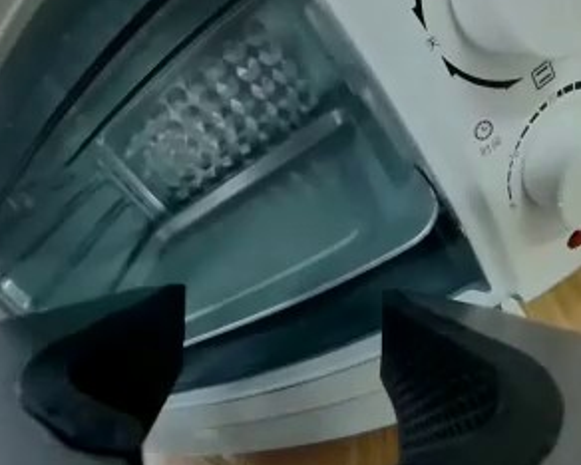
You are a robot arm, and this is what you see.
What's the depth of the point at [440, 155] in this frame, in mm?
85 mm or so.

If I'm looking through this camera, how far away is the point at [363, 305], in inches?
6.3 in or so.

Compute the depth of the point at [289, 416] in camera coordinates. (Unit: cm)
The point at [289, 416] sits about 16.7 cm away.

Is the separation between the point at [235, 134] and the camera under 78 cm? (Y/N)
Y

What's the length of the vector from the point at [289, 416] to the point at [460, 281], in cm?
About 11.6 cm.

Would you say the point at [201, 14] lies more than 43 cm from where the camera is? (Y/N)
N

